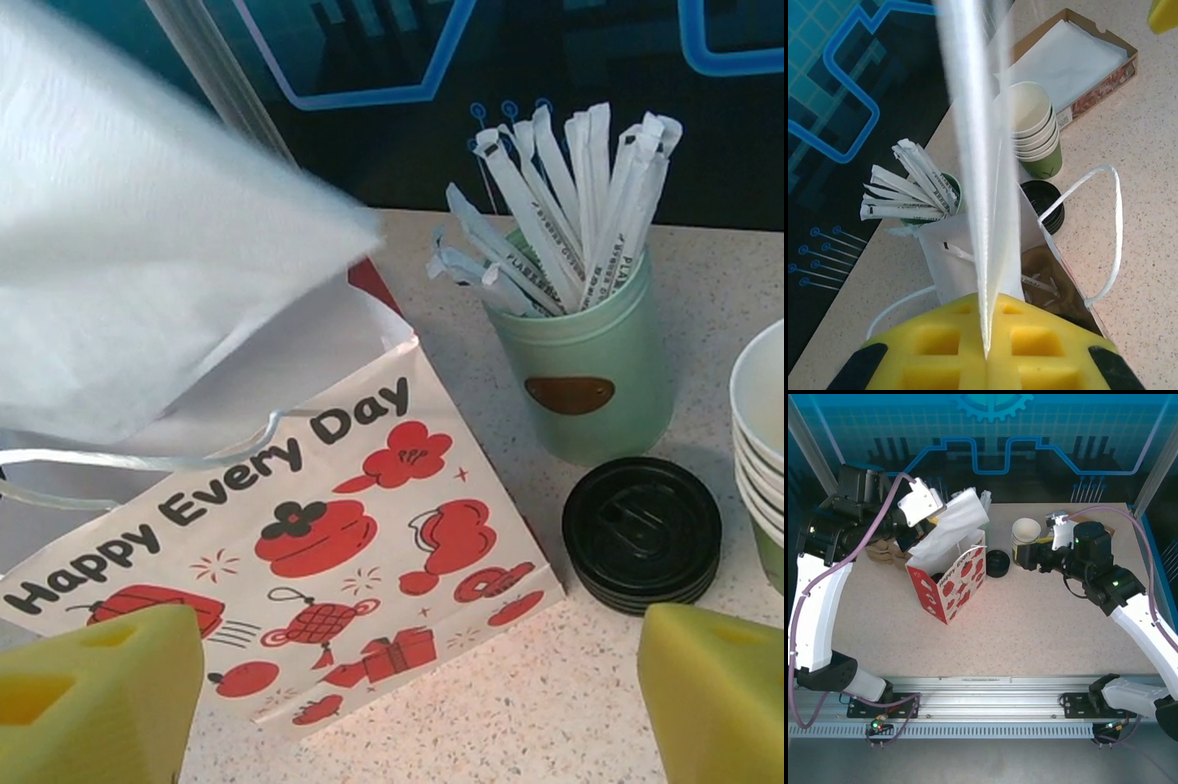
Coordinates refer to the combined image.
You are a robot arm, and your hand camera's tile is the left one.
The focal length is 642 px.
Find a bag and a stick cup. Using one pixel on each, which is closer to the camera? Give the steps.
Bag: pixel (309, 556), depth ≈ 30.6 cm
Stick cup: pixel (579, 368), depth ≈ 39.6 cm
Compare the depths: 30.6 < 39.6
Closer to the camera: bag
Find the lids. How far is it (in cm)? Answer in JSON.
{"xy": [644, 530], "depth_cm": 39.2}
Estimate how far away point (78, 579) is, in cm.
26.6
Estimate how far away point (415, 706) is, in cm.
41.8
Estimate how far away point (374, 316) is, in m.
0.26
